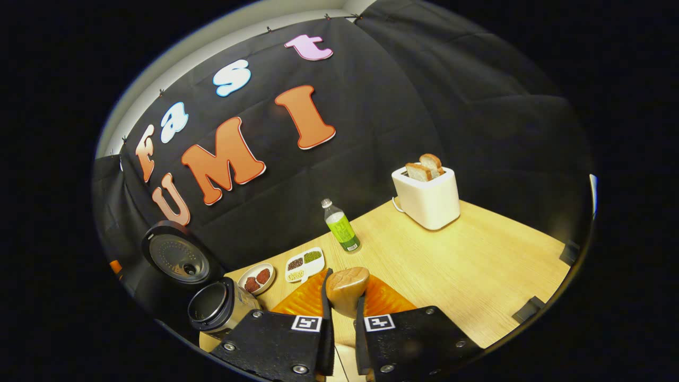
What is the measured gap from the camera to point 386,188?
0.770m

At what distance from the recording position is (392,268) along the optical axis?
1.220ft

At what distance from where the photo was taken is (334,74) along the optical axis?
57.4cm

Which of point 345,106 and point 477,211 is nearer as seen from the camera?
point 477,211

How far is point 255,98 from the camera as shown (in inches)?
21.44

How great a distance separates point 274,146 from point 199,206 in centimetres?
52.3

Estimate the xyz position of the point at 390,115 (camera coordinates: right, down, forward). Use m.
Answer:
(0.229, -0.410, 0.672)

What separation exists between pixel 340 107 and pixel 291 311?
2.445 ft

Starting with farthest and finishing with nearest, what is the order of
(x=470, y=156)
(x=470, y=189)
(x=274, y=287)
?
(x=470, y=189)
(x=470, y=156)
(x=274, y=287)

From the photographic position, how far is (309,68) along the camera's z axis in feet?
1.790

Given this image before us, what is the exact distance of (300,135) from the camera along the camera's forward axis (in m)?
0.636

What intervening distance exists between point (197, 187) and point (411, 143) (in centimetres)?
105.8

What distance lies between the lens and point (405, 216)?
0.564 m

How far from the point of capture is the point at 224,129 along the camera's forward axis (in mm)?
549

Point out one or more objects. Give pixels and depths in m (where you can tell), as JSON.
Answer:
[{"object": "open rice cooker", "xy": [220, 307]}, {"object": "divided dish", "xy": [304, 263], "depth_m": 0.551}, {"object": "green bottle", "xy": [342, 227], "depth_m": 0.479}, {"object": "toaster", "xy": [427, 197], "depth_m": 0.364}, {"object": "small plate", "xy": [257, 278], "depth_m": 0.554}, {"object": "wooden spoon", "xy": [347, 289], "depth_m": 0.092}]

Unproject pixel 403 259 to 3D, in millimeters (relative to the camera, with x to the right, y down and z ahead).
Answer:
(162, 186, 383)

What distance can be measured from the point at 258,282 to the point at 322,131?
74.7cm

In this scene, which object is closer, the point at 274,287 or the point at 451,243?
the point at 451,243
